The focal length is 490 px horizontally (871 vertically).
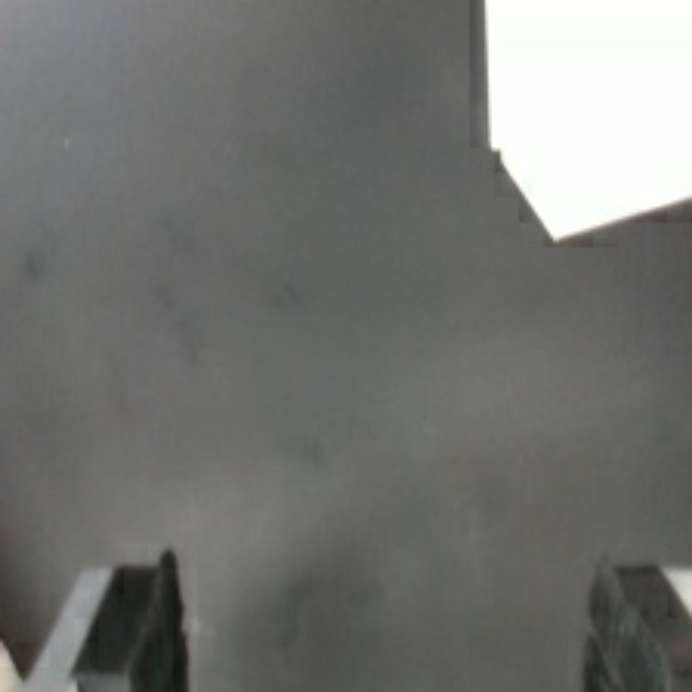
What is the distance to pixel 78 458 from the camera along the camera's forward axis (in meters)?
0.154

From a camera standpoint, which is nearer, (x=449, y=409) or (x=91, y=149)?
(x=91, y=149)

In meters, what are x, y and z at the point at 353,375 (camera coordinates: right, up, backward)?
(0.001, -0.006, -0.149)

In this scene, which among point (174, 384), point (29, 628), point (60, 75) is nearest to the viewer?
point (60, 75)

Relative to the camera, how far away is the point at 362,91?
128mm

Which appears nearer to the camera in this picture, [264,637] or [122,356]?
[122,356]

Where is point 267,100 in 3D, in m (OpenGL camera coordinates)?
(-0.022, 0.036, -0.128)

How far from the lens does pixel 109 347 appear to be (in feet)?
0.475

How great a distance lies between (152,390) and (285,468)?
0.139 feet

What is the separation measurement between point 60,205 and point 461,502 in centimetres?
12.9

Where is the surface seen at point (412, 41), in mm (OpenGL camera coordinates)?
(16, 43, -126)

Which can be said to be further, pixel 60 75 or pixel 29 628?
pixel 29 628

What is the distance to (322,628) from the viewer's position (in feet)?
0.566

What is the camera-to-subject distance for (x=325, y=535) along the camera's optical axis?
0.535 ft

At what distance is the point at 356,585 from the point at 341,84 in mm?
94

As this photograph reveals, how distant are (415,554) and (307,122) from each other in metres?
0.088

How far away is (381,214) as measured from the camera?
0.449 feet

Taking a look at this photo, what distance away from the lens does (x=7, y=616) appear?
6.62 inches

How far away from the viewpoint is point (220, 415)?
151mm

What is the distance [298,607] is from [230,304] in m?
0.067

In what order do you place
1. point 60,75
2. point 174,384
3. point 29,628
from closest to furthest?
point 60,75 → point 174,384 → point 29,628

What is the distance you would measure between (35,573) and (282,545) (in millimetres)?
83

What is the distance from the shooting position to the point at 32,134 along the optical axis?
0.130 metres
